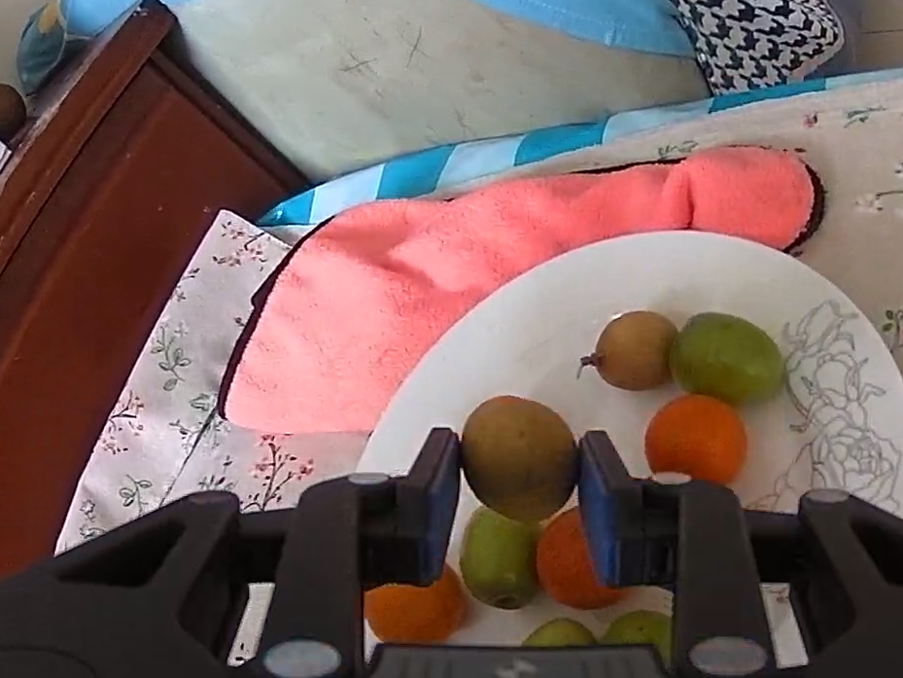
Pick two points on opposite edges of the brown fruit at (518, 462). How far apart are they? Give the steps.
Actual size: about 2.5 cm
Opposite edges: (518, 397), (518, 521)
Size in pixels = 521 - 397 = 124 px
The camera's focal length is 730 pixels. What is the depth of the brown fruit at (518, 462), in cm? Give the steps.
Distance from the camera = focal length * actual size / size in pixels = 730 * 2.5 / 124 = 14.7 cm
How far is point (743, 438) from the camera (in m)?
0.194
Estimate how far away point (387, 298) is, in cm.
31.8
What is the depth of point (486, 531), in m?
0.212
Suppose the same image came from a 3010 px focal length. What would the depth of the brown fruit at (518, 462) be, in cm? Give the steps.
Distance from the camera = focal length * actual size / size in pixels = 3010 * 2.5 / 124 = 60.7 cm
